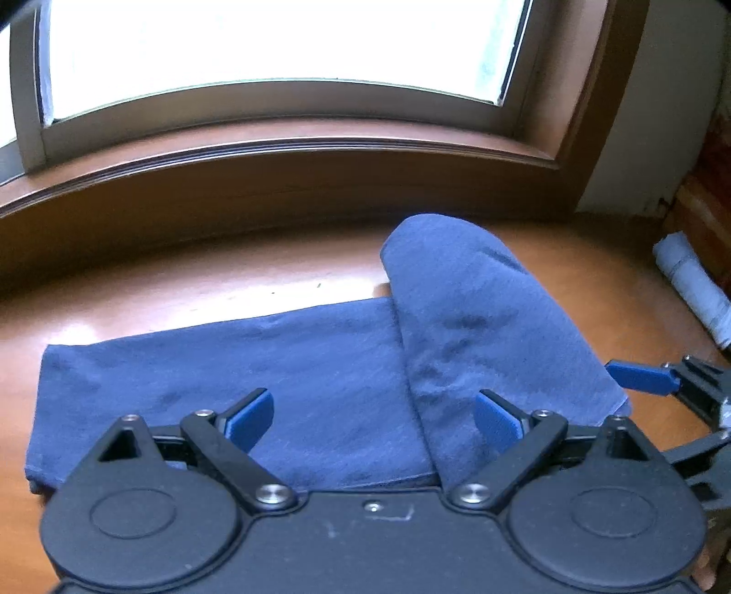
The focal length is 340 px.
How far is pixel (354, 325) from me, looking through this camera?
0.238 m.
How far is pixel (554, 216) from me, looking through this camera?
0.471 m.
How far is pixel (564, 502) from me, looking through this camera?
0.047 m.
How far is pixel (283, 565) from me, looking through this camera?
0.038 m.
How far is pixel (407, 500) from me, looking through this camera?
0.055 m.
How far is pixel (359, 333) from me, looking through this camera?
0.235 m.
